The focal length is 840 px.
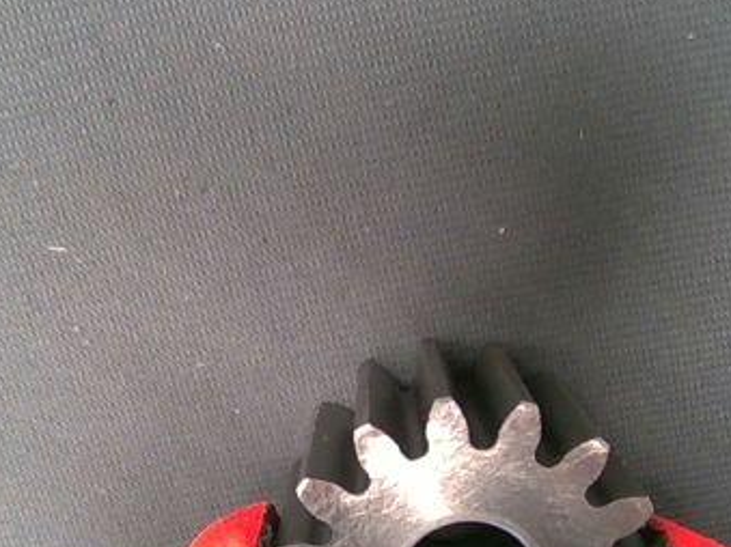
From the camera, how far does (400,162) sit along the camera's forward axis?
0.104 m

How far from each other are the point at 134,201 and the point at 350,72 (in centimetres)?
3.1

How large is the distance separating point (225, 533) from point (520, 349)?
0.044m

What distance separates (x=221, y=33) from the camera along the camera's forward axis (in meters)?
0.102

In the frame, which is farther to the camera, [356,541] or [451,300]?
[451,300]

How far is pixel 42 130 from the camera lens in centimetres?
10.3

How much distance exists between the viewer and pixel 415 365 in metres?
0.105

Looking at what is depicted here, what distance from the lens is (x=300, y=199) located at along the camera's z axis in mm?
105

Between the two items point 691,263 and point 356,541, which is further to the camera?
point 691,263

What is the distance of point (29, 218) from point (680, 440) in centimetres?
8.9

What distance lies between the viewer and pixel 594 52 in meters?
0.102

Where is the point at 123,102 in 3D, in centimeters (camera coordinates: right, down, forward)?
(-2.9, -2.0, 10.3)

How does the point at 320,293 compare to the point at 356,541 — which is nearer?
the point at 356,541

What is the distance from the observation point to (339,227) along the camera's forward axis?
0.105 m

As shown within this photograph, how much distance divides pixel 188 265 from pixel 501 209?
40 millimetres

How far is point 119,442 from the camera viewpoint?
0.359 ft

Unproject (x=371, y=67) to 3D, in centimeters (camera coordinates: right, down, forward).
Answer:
(0.1, -2.4, 10.2)

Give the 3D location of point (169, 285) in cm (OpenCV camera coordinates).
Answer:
(-2.5, 0.2, 10.6)

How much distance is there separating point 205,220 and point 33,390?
0.105ft

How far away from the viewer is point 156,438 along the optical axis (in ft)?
0.358
